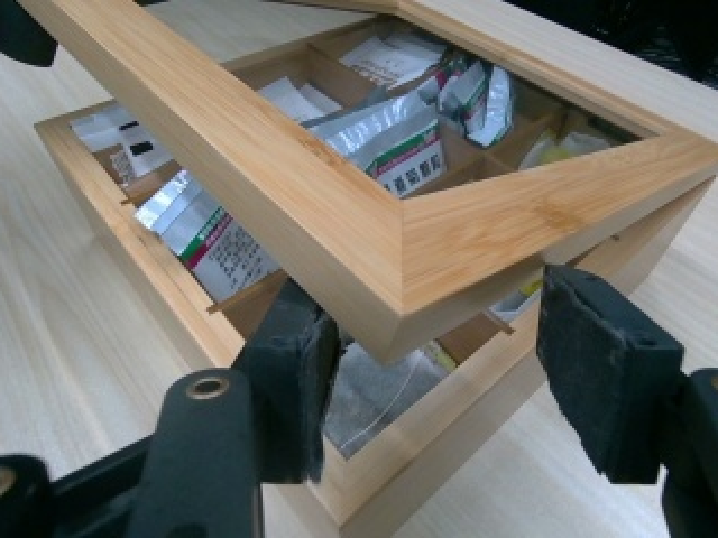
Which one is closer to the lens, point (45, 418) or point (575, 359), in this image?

Point (575, 359) is closer.

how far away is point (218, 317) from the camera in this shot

The camera is 163 mm from point (218, 317).

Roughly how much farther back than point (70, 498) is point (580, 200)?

Point (580, 200) is 74 mm farther back.

